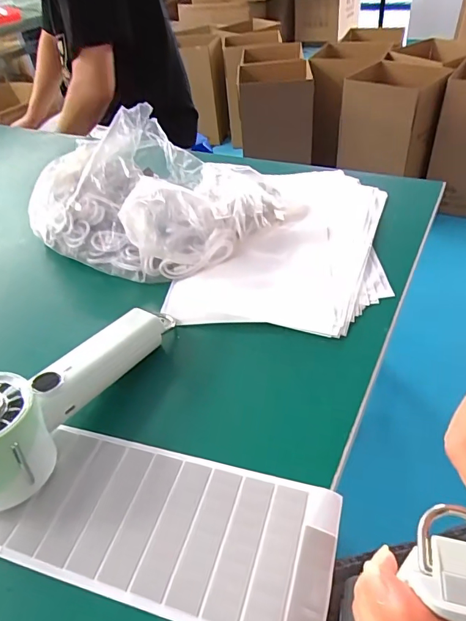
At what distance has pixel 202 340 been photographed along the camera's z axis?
1.228ft

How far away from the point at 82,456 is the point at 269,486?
0.132m

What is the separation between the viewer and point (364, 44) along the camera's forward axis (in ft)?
5.799

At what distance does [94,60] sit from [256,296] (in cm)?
89.2

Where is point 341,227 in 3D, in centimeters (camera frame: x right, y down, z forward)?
(11.4, -8.7, 45.9)

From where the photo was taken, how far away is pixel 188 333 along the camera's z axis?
38.1 cm

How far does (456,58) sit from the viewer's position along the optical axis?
5.085ft

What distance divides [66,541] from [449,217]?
5.839 ft

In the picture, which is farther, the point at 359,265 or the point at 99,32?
the point at 99,32

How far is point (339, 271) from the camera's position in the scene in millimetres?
412

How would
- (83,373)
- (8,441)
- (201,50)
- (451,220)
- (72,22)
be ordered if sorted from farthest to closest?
(201,50), (451,220), (72,22), (83,373), (8,441)

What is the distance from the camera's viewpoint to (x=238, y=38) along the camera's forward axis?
201.7cm

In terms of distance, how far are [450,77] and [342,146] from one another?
1.867 feet

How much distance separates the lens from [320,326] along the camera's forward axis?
1.191ft

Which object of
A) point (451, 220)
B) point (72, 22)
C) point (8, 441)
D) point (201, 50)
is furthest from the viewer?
point (201, 50)

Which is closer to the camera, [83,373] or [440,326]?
[83,373]

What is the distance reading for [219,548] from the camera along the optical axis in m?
0.251

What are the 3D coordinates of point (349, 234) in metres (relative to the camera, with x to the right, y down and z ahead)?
(0.120, -0.079, 0.451)

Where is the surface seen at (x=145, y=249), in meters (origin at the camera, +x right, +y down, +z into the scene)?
(-0.081, -0.057, 0.404)

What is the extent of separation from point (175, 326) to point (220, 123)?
2354 millimetres

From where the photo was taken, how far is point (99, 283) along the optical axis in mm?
453

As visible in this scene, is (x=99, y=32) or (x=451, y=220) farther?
(x=451, y=220)

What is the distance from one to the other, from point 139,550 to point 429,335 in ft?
5.014
